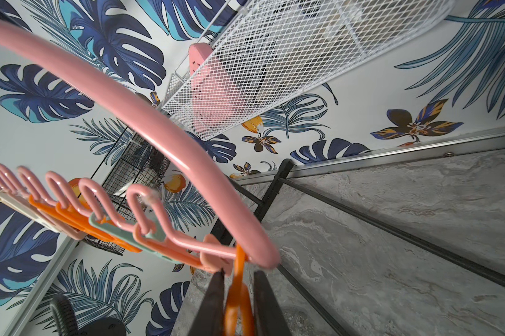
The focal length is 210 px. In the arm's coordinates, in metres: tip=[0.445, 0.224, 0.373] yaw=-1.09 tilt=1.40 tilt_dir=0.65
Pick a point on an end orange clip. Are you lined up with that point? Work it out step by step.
End orange clip: pixel (237, 308)
Where the gripper would land if lowered vertically: below the picture
Error right in the picture ≈ 0.010 m
Error up in the picture ≈ -0.015 m, after correcting for the viewing angle (in raw pixels, the point is above the landing spot)
Picture right, in the arm's axes = (cos(yaw), sin(yaw)) = (cos(-1.09), sin(-1.09)) = (0.462, -0.887)
Picture up, in the arm's axes = (-sin(yaw), cos(yaw)) = (0.887, 0.462)
Move = error right * picture right + error up * picture up = 0.010 * (0.462, -0.887) + (-0.015) * (0.887, 0.462) = (-0.009, -0.016) m
Goal = tip + move = (0.445, 0.224) + (-0.009, -0.016) = (0.436, 0.208) m
Length of the move = sqrt((-0.009)^2 + (-0.016)^2) = 0.018 m
Lined up (within 0.02 m)? 0.018 < 0.02, so yes
